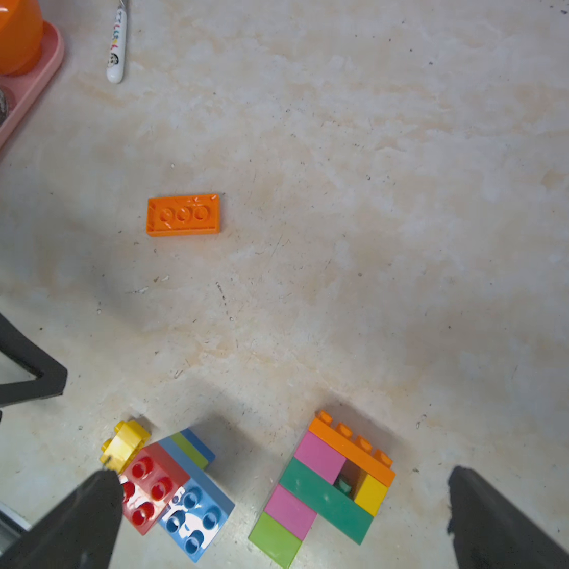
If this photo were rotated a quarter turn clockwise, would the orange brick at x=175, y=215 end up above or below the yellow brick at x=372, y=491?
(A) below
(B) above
(B)

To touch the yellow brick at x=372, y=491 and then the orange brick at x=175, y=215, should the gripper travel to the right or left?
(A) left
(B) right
(A)

